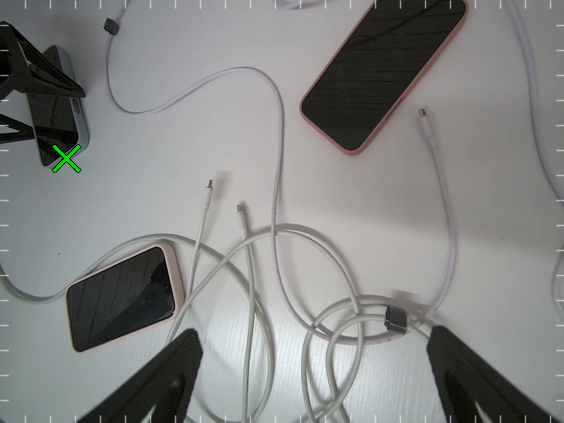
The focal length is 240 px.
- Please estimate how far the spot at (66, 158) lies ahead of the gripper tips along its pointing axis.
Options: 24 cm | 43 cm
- 24 cm
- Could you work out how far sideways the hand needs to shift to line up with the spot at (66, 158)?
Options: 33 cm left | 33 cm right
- 33 cm left
